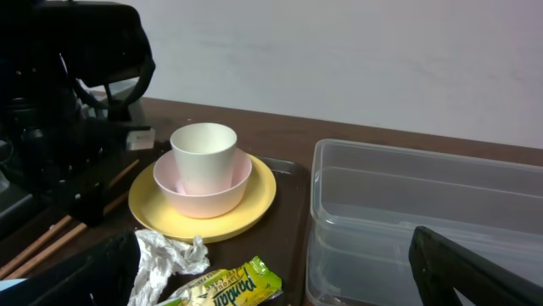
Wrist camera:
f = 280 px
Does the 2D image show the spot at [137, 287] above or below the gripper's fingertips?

below

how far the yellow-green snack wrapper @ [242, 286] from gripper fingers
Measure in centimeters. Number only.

16.3

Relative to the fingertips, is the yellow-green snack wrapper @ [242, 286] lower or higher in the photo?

lower

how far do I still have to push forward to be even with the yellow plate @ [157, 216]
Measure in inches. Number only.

7.5

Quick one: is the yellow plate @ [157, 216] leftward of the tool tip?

yes

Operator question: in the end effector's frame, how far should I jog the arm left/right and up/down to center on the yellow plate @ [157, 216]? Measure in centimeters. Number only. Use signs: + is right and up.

[-13.2, -13.2]

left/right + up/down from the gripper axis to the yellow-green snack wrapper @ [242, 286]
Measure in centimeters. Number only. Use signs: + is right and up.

[-2.3, -13.1]

